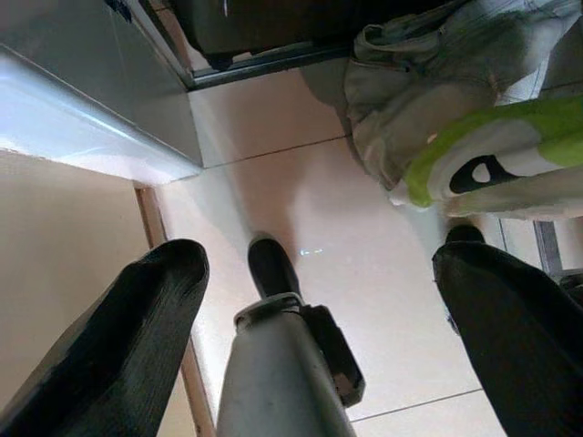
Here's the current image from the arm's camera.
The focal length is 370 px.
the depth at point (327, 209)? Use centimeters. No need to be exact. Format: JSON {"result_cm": 63}
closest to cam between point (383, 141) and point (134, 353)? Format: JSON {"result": "point (134, 353)"}
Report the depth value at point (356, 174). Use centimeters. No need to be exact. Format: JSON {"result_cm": 62}
